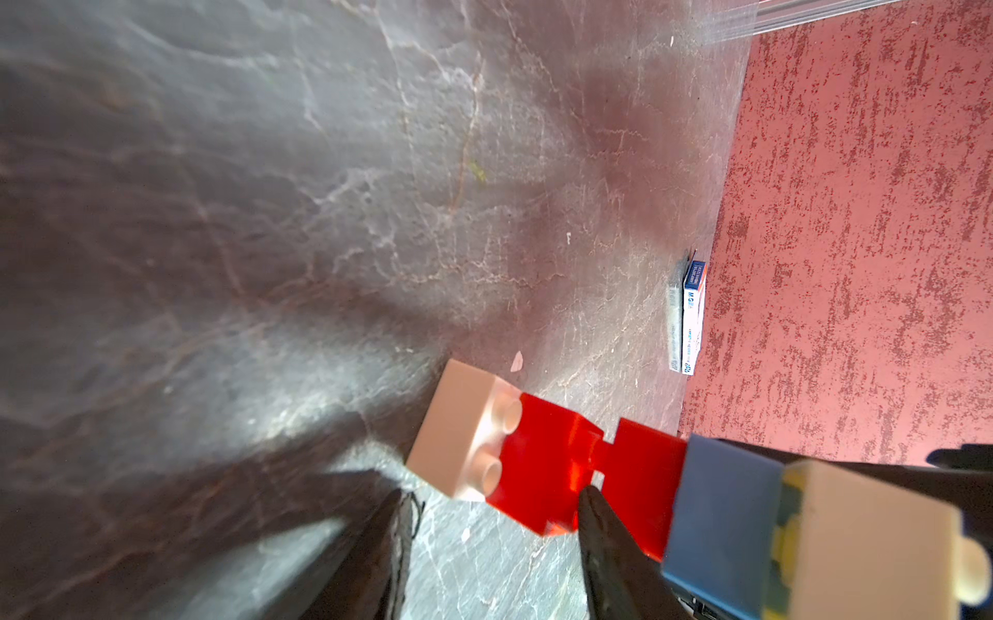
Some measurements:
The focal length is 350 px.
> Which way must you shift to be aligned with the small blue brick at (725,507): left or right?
right
